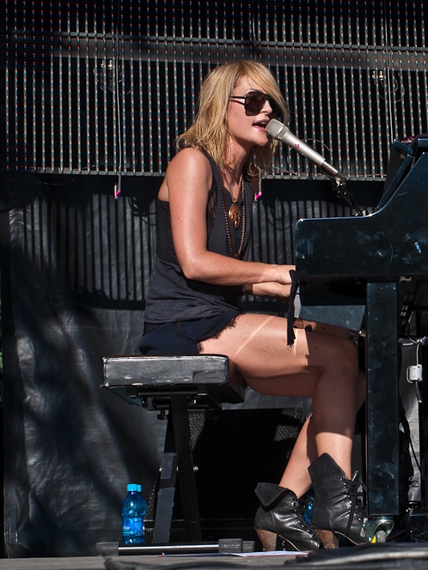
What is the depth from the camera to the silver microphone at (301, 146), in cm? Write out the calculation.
Edge pixels: (266, 125), (346, 179)
Actual size parallel to the image plane ≈ 27.4 cm
Apparent size = √((346 - 266)² + (179 - 125)²) = 97 px
Focal length ≈ 1670 px
Distance from the camera = focal length × actual size / apparent size = 1670 × 27.4 / 97 = 471.7 cm
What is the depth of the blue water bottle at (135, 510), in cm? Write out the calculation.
Edge pixels: (134, 483), (134, 544)
Actual size parallel to the image plane ≈ 27.5 cm
Apparent size = 544 - 483 = 61 px
Distance from the camera = focal length × actual size / apparent size = 1670 × 27.5 / 61 = 752.9 cm
